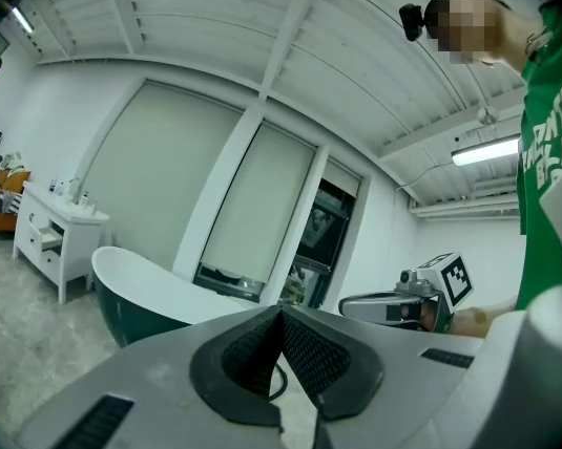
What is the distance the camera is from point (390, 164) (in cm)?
190.4

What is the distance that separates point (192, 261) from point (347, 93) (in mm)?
2305

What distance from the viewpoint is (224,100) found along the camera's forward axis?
159.0cm

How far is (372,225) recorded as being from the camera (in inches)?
78.08

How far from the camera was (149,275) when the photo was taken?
1.071 meters

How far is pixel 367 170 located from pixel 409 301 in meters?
2.294

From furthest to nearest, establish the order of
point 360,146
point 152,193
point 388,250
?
point 388,250 > point 360,146 > point 152,193

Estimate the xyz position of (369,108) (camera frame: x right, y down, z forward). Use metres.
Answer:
(0.961, -1.271, 1.397)

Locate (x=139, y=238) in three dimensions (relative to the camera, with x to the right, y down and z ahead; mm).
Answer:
(-1483, 138, 1327)

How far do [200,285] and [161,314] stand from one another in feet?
3.234

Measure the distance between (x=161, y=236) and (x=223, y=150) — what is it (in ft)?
3.602

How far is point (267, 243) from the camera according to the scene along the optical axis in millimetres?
1740

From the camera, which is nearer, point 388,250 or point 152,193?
point 152,193

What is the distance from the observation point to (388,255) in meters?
2.057

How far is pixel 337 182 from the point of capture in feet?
6.819

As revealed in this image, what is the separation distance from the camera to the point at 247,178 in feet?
5.599

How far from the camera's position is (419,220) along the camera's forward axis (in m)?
2.376

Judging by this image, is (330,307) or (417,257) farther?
(417,257)

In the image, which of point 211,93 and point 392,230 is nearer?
point 211,93

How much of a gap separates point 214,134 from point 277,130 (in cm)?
76.0

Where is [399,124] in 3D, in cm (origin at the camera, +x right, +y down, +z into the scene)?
(132.8, -113.4, 138.4)

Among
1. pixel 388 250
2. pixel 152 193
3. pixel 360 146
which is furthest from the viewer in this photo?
pixel 388 250

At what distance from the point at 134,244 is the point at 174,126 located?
1.398 metres
